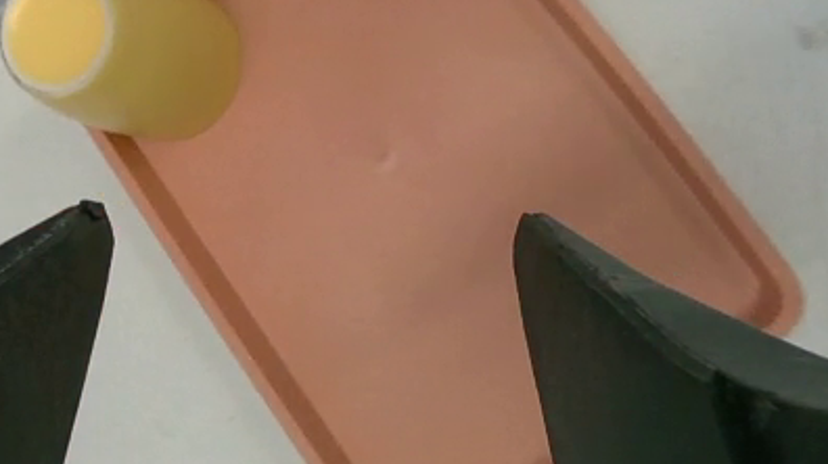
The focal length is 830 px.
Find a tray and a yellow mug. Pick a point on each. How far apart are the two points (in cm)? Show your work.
Tray: pixel (433, 95), depth ~ 40.0 cm
Yellow mug: pixel (122, 47), depth ~ 33.5 cm
Gap across the image ~ 13.5 cm
Depth gap = 40.0 - 33.5 = 6.5 cm
Total distance = sqrt(gap across the image**2 + depth gap**2) = sqrt(13.5**2 + 6.5**2) = 15.0 cm
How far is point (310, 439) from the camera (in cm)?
39.6
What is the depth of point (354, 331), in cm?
40.4
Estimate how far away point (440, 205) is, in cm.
39.6
